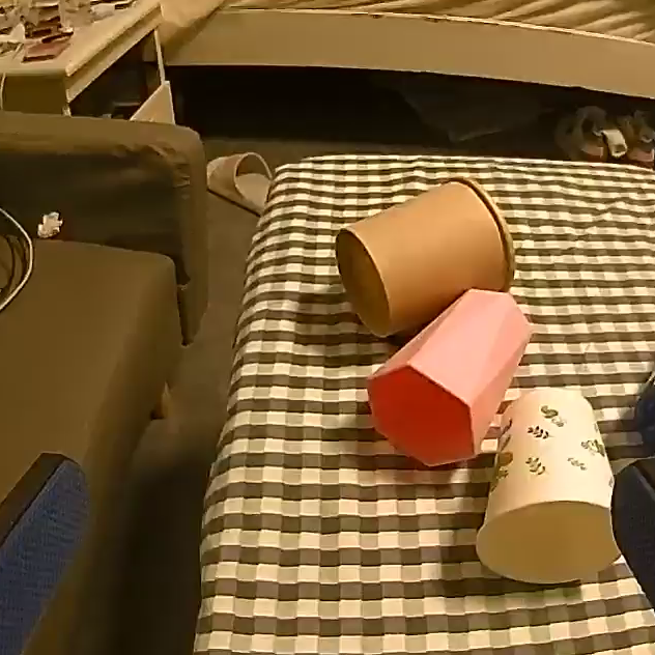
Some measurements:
The brown paper tub seen at 424,250 is the target; the vertical direction the pink faceted cup seen at 446,373 needs to travel in the image is up.
to get centred horizontally in the frame, the pink faceted cup seen at 446,373 needs to go left.
